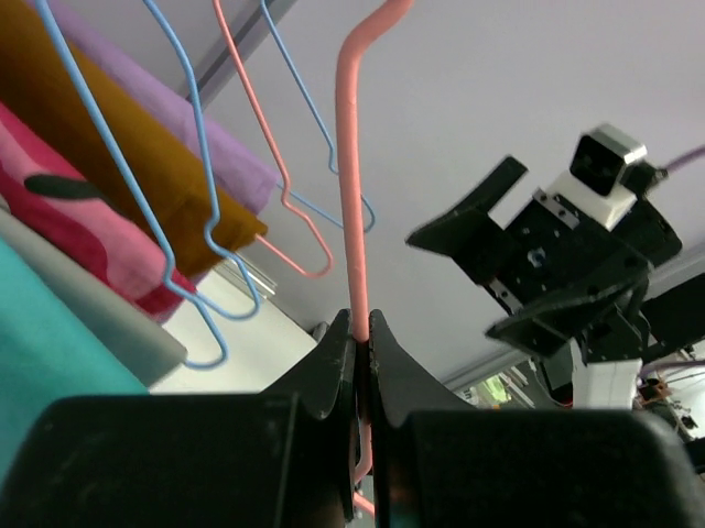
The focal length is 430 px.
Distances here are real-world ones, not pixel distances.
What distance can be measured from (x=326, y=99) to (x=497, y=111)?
9.76 inches

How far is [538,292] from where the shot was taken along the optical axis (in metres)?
0.35

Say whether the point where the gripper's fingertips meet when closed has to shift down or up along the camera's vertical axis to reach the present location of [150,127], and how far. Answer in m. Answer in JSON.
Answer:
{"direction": "up", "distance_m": 0.119}

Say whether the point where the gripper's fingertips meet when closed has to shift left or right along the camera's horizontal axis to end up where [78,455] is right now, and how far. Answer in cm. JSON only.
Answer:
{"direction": "left", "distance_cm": 2.2}

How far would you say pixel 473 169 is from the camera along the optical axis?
26.27 inches

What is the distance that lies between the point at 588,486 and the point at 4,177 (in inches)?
12.22

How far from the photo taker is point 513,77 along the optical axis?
0.59m

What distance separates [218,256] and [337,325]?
26.1 centimetres

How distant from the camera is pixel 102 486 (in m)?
0.03

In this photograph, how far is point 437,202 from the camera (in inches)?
27.69

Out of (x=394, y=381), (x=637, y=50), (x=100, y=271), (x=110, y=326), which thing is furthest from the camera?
(x=637, y=50)

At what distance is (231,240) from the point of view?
1.146 ft

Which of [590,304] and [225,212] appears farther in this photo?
[225,212]

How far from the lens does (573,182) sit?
346 mm

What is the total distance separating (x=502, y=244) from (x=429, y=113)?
332 mm

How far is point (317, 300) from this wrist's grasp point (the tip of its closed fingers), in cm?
71.5

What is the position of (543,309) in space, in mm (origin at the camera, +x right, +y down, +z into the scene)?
(124, 30, 286)

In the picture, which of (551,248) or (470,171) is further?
(470,171)

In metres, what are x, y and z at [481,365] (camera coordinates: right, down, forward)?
(0.256, 0.209, 0.890)

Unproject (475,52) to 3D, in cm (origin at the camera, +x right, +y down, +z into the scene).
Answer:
(15.8, -28.6, 57.5)

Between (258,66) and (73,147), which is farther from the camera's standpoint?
(258,66)

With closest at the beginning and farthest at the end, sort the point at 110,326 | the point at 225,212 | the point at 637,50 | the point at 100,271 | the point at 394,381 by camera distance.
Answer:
the point at 394,381
the point at 110,326
the point at 100,271
the point at 225,212
the point at 637,50

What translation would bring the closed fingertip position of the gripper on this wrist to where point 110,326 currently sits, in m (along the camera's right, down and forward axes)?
(-0.145, 0.017, 0.099)

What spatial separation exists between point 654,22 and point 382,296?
0.57 metres

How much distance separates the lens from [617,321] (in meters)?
0.39

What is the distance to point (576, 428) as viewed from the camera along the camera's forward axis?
0.03m

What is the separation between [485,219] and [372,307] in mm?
497
